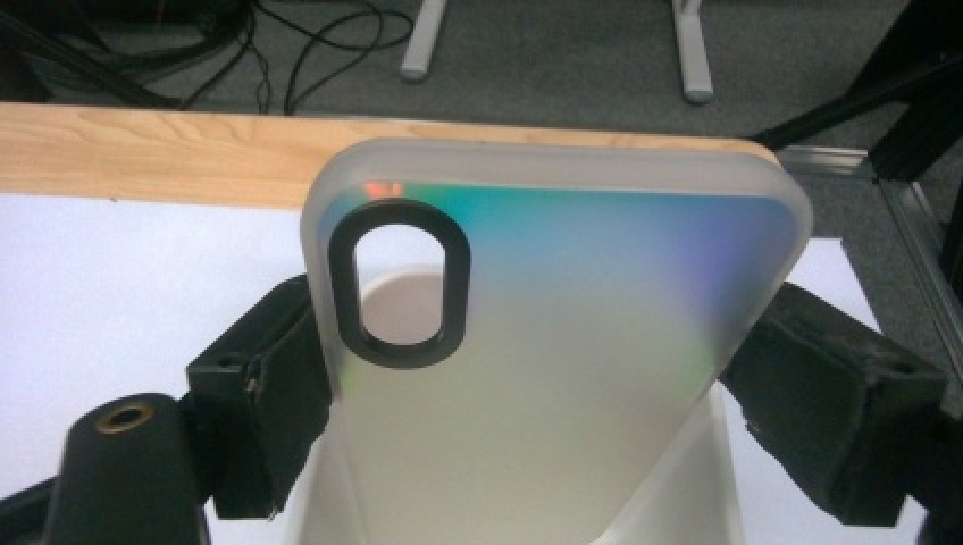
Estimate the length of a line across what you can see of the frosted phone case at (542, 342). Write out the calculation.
Real size ≈ 6.5 cm
Opposite edges: (323, 342), (739, 342)
Size in pixels = 739 − 323 = 416 px
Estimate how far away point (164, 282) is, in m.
0.248
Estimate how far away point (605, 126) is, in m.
1.277
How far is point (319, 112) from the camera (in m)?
1.295
